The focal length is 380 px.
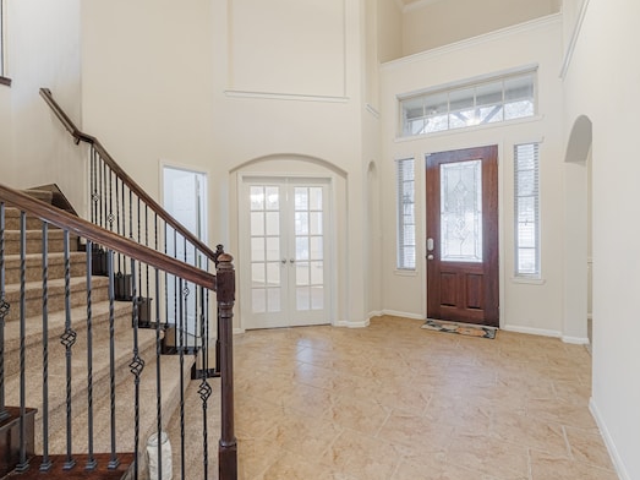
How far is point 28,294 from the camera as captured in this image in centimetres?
213

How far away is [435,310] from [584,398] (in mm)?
2390

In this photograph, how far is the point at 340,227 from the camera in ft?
16.8

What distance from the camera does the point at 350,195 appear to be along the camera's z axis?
199 inches

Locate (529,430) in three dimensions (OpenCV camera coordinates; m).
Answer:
(1.34, 1.22, 2.53)

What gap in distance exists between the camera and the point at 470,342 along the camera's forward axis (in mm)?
4418

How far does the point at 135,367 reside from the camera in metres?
1.50

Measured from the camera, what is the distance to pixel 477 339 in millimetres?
4513

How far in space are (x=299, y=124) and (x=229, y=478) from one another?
13.4 ft

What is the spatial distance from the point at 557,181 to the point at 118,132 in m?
4.85

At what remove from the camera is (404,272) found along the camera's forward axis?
18.3ft

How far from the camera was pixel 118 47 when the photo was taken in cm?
350

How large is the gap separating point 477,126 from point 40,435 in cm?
525

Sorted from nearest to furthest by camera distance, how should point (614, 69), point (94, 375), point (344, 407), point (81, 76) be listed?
point (94, 375), point (614, 69), point (344, 407), point (81, 76)

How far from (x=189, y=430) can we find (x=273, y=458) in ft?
1.68

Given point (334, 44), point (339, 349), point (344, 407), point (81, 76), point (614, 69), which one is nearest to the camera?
point (614, 69)

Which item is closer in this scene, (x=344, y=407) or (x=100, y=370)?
(x=100, y=370)

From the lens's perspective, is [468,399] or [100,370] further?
[468,399]

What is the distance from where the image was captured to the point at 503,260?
4.90 metres

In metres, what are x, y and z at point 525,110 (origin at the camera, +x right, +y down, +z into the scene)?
(2.53, -1.60, 4.83)

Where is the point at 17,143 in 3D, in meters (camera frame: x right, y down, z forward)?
(-3.30, -1.05, 3.85)

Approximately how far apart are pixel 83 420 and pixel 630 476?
106 inches
